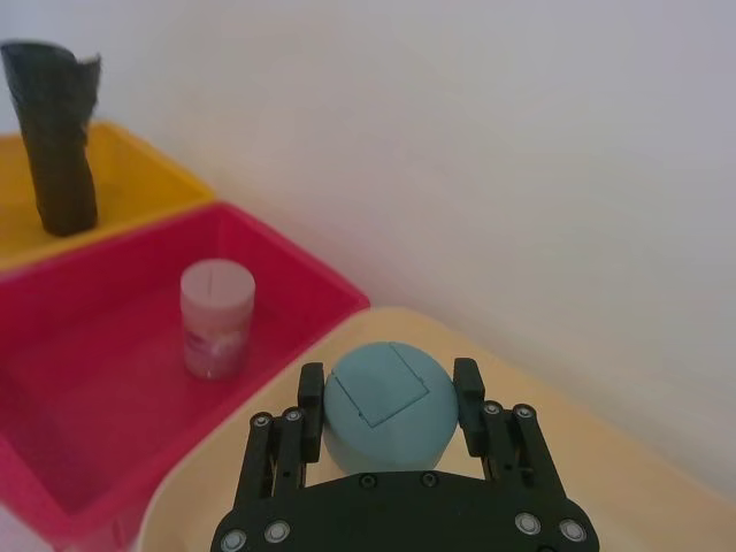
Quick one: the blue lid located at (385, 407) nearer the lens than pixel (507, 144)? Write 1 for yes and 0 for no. 1
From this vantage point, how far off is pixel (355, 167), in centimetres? 42.5 cm
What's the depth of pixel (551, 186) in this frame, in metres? 0.324 m
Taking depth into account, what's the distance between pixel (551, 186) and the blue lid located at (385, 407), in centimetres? 23.7 cm
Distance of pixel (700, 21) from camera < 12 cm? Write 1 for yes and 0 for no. 0
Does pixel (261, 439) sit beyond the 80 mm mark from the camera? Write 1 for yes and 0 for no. 1
